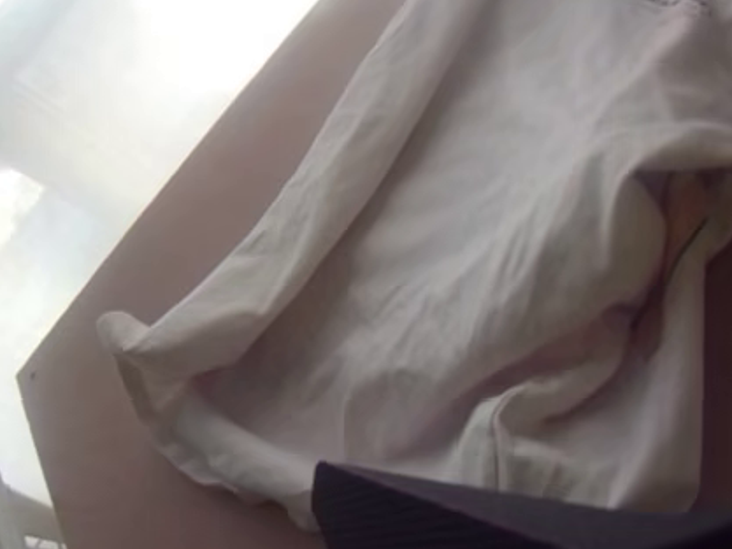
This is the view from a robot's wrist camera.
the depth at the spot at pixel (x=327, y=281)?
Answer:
38.5 centimetres.
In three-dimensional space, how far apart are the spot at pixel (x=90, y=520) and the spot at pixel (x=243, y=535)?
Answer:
14.8 centimetres.
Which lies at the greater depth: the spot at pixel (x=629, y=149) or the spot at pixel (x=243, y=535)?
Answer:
The spot at pixel (x=243, y=535).
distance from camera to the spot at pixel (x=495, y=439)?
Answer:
25.4 centimetres.
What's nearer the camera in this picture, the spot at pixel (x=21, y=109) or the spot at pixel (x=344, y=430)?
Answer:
The spot at pixel (x=344, y=430).
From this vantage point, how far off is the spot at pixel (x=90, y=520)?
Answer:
38.6 centimetres.
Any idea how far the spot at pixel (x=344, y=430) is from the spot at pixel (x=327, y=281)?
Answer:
10.0 centimetres.
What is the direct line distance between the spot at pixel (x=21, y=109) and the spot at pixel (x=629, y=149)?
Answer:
58.9 centimetres.
